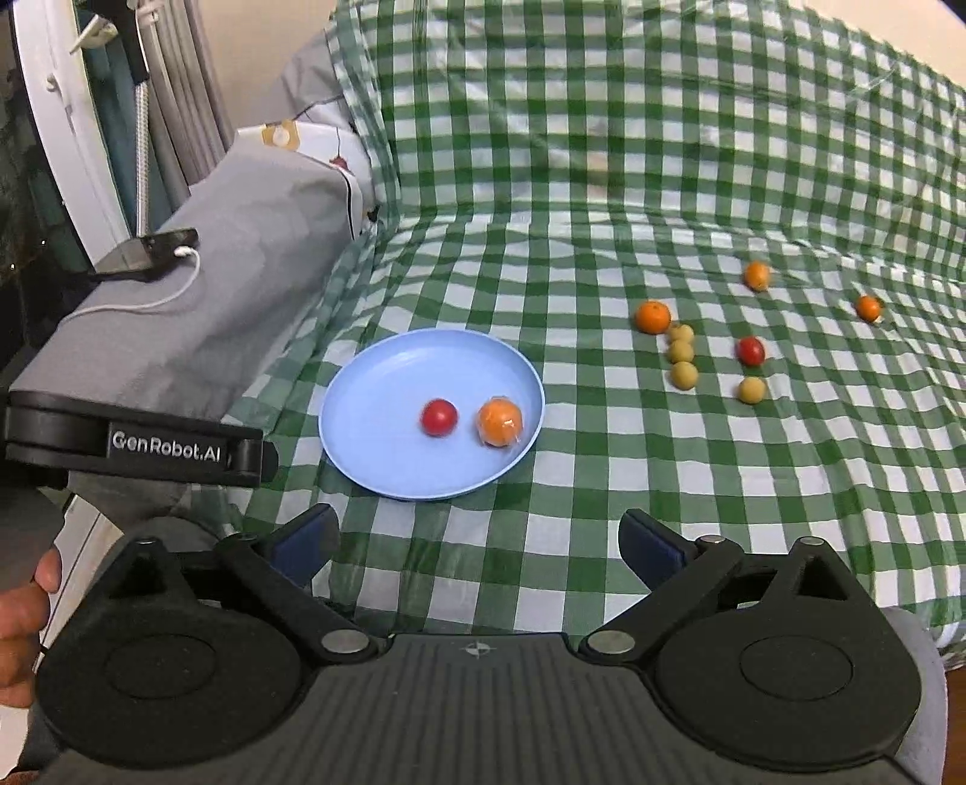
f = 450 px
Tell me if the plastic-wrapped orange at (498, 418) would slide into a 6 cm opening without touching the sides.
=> yes
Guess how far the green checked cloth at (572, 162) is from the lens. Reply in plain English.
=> The camera sees the green checked cloth at (572, 162) at a depth of 62.9 cm.
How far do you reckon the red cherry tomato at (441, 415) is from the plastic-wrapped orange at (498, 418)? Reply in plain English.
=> The distance of the red cherry tomato at (441, 415) from the plastic-wrapped orange at (498, 418) is about 4.8 cm.
